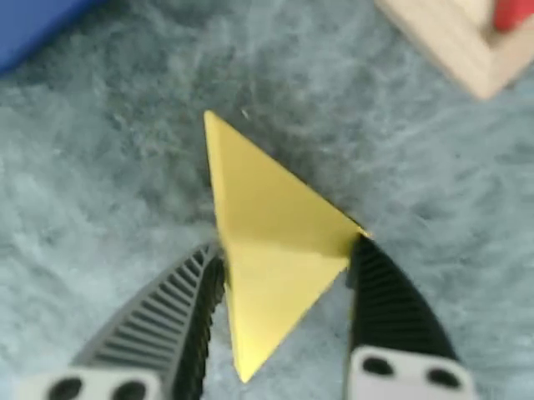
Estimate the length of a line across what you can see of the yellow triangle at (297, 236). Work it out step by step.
True span ≈ 4.4 cm
Opposite edges: (224, 246), (361, 229)
Apparent span = √((361 − 224)² + (246 − 229)²) = 138 px
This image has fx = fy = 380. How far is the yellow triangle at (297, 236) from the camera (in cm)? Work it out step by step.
Depth = focal length × true span / apparent span = 380 × 4.4 / 138 = 12.1 cm
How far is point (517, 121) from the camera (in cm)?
11.2
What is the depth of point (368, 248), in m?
0.116
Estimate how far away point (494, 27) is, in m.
0.094
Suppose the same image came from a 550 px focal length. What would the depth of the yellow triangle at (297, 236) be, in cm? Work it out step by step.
Depth = focal length × true span / apparent span = 550 × 4.4 / 138 = 17.5 cm
